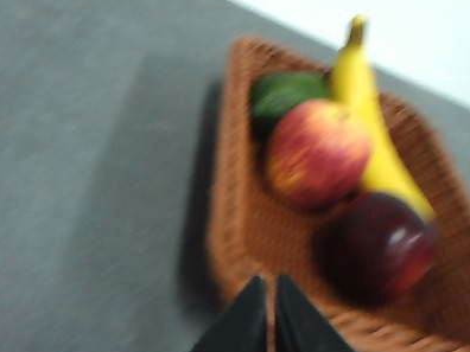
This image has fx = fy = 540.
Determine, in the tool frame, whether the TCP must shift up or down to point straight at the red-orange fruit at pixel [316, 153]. down
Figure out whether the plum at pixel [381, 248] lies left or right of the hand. right
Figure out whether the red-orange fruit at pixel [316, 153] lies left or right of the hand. right
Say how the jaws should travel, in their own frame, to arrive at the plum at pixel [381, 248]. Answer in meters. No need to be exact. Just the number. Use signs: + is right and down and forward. [0.06, 0.08, 0.16]
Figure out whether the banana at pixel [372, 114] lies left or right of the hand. right
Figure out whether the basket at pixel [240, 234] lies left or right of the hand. left
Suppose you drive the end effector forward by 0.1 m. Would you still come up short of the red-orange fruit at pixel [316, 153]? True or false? True.
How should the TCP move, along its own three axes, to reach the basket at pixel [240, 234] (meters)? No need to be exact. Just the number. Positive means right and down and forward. [-0.01, 0.04, 0.11]
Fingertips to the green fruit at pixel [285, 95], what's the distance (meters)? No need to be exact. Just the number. 0.29
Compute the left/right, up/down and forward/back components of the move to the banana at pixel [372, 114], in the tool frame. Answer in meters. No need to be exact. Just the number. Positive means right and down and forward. [0.08, 0.04, 0.31]
